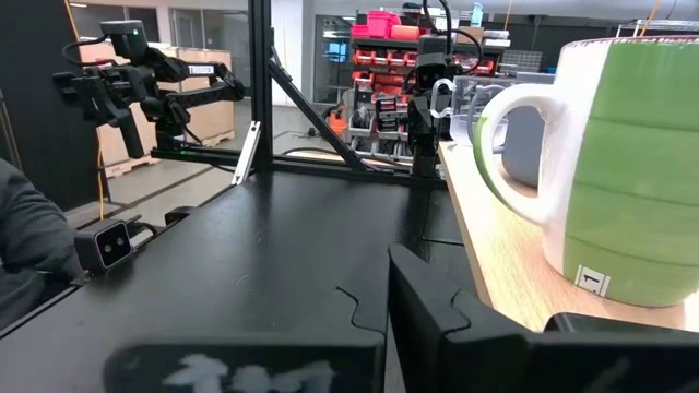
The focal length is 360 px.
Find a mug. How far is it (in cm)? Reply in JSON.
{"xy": [613, 209], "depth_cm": 13.6}
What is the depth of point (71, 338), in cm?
33.6
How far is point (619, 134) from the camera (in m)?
0.127
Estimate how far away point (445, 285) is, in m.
0.077
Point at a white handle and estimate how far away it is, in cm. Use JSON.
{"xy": [525, 94], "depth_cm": 15.3}
